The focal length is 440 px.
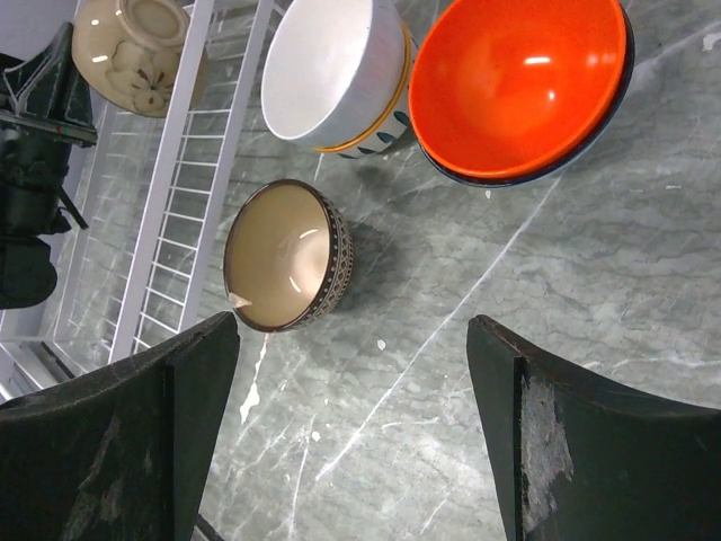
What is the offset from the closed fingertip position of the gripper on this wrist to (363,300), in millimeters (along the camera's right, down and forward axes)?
(-1, 9, 194)

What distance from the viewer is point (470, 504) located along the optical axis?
27.4 centimetres

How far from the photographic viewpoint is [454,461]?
28.4 centimetres

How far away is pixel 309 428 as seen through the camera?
0.356 m

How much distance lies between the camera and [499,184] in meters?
0.233

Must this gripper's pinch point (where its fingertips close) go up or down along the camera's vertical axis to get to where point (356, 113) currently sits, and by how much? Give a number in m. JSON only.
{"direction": "up", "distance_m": 0.113}

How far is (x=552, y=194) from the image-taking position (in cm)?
27.3

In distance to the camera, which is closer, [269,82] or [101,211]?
[269,82]

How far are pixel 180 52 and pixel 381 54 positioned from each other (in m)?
0.198

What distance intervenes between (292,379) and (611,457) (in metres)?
0.332

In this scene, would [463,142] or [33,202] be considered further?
[33,202]

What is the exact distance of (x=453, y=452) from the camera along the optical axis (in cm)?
28.5

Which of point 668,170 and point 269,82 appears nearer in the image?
point 668,170

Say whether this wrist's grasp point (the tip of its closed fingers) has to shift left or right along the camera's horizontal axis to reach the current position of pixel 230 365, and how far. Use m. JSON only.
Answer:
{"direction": "left", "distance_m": 0.039}

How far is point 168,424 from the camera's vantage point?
0.091 m

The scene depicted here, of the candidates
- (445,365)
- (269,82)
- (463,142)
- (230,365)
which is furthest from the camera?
(269,82)

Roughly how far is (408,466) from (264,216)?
214 mm

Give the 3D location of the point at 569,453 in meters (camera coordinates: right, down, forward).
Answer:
(0.035, 0.033, 0.078)

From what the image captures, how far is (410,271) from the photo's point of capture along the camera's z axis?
0.323 m

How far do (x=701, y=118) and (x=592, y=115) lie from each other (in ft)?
0.264

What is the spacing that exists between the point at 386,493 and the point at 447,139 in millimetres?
240

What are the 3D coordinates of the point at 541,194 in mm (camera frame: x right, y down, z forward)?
(108, -46, 277)

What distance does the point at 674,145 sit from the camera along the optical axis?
239 millimetres

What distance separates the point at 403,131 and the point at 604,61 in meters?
0.140

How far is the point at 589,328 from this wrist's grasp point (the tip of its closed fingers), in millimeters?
164

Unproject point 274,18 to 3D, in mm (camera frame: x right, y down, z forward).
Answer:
(-99, -259, 459)

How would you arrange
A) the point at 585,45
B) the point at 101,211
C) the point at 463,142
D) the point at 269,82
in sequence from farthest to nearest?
the point at 101,211, the point at 269,82, the point at 463,142, the point at 585,45
